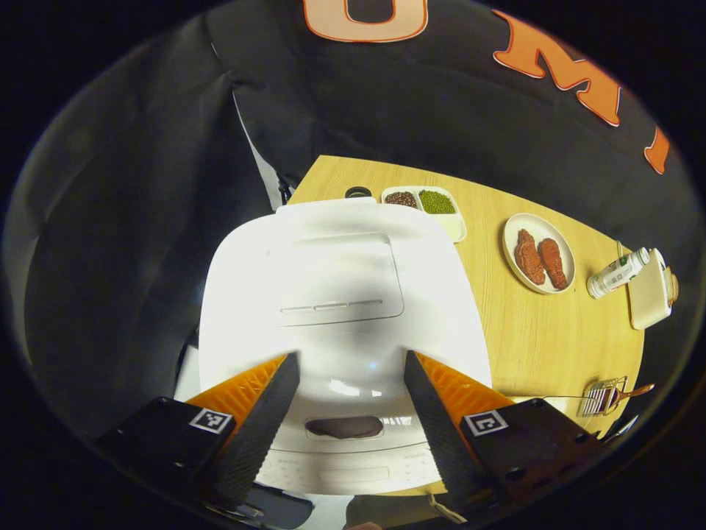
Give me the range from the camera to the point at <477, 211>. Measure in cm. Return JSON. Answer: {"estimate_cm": 46.0}
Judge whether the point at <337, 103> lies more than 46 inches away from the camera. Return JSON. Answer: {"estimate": false}
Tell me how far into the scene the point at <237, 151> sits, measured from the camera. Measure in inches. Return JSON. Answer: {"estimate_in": 25.7}
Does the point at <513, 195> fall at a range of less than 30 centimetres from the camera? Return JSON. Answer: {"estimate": false}
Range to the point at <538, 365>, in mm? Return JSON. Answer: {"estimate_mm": 280}
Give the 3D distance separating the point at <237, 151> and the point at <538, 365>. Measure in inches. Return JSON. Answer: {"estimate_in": 41.2}
